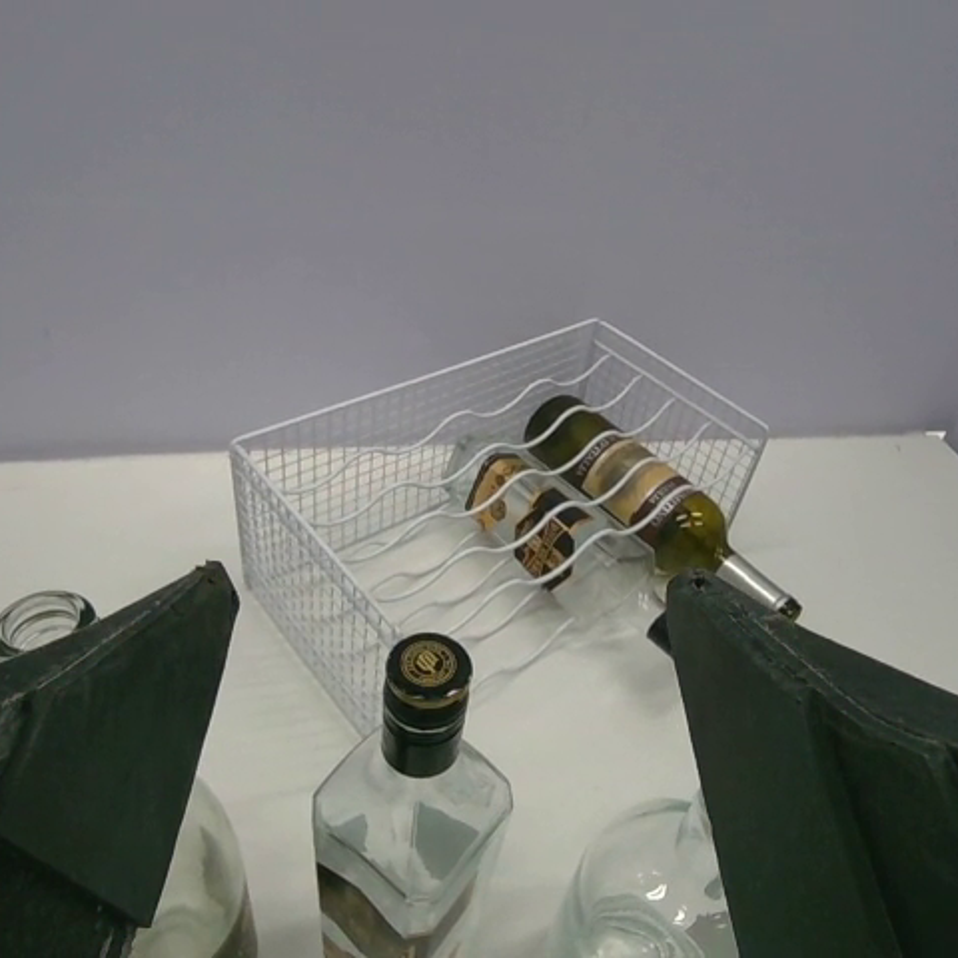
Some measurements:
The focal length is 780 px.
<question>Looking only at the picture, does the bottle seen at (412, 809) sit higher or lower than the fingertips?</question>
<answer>lower</answer>
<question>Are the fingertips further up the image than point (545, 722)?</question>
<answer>yes</answer>
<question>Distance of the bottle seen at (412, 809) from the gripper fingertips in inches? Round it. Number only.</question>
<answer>7</answer>
